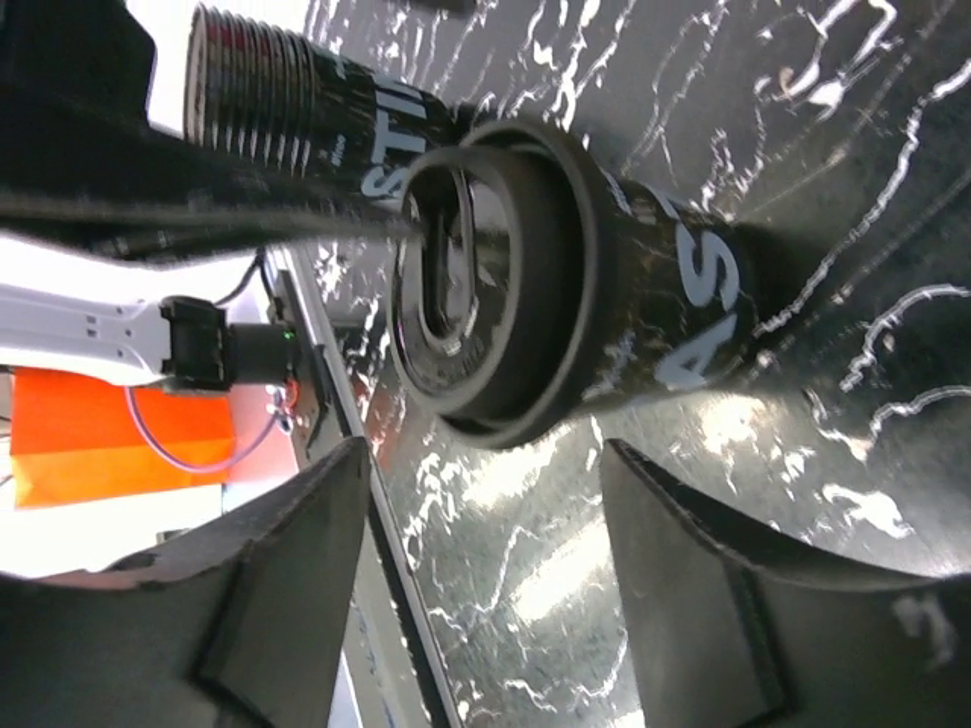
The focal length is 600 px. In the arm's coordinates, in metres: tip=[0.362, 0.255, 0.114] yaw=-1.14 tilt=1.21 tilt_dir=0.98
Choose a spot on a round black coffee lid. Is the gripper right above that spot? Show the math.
Round black coffee lid: pixel (477, 294)
Going straight down, the gripper lands at: (505, 446)
Offset right in the image ≈ 0.001 m
Offset up in the image ≈ 0.038 m
Image right, in the arm's axes = (cos(yaw), sin(yaw)) = (cos(-1.14), sin(-1.14)) = (0.418, -0.909)
Image up, in the arm's axes = (-sin(yaw), cos(yaw)) = (0.909, 0.418)
Move = offset right * image right + offset up * image up = 0.001 * (0.418, -0.909) + 0.038 * (0.909, 0.418) = (0.035, 0.015) m
Goal = tip + move = (0.362, 0.255) + (0.035, 0.015) = (0.397, 0.270) m
Length of the move = sqrt(0.035^2 + 0.015^2) = 0.038 m
Lined up (within 0.02 m)? 0.038 >= 0.02, so no
